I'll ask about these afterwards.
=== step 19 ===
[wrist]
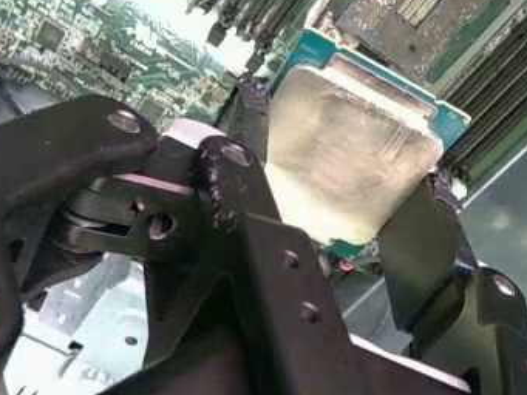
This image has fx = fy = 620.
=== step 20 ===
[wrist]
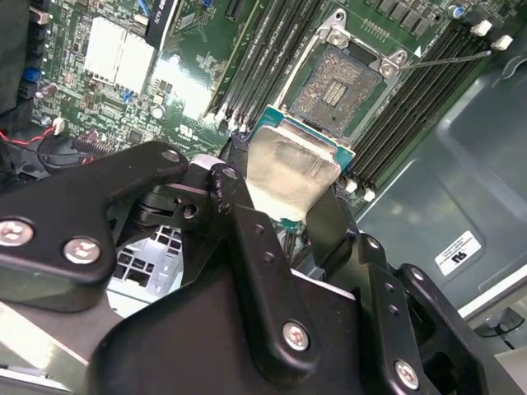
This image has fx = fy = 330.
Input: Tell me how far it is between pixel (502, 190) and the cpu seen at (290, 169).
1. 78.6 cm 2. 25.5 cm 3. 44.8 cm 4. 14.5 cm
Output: 4
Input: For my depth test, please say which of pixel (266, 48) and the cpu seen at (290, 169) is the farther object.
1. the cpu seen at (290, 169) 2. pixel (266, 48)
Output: 2
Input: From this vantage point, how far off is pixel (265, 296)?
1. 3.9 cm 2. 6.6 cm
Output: 2
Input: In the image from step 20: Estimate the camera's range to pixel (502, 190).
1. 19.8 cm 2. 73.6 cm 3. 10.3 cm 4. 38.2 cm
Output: 1
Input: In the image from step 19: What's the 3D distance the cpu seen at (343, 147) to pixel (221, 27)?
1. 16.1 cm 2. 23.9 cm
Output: 1
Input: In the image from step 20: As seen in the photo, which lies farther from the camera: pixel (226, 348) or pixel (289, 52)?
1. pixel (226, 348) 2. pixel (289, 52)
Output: 2
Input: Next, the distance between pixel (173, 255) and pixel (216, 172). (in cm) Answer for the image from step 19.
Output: 1.7 cm.
